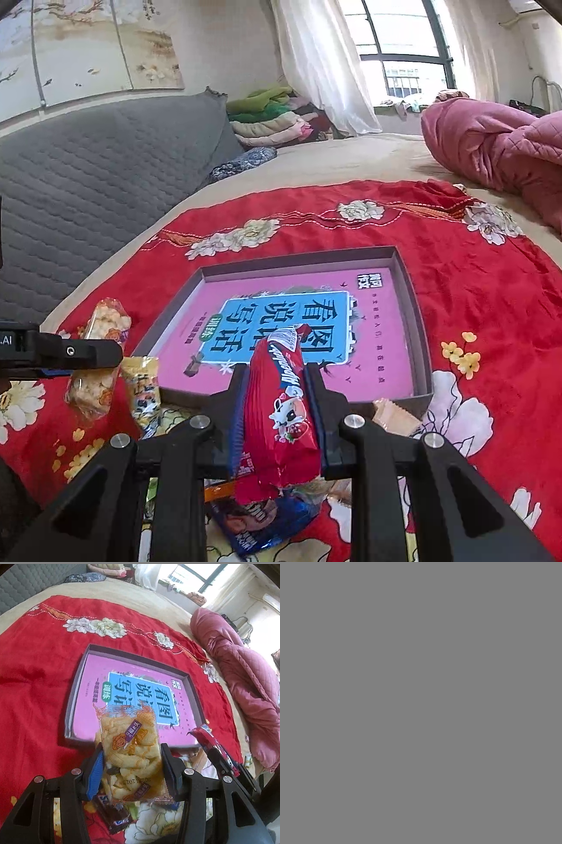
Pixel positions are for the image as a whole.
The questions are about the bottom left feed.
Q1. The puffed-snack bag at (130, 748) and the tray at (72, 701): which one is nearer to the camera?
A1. The puffed-snack bag

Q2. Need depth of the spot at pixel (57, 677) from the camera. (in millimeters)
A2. Approx. 219 mm

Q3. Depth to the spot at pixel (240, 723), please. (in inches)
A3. Approx. 19.8 in

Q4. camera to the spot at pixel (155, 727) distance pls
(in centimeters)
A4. Approx. 10.3 cm

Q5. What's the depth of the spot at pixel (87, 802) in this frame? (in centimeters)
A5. Approx. 14.1 cm

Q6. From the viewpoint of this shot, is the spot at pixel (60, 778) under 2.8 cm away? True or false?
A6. False

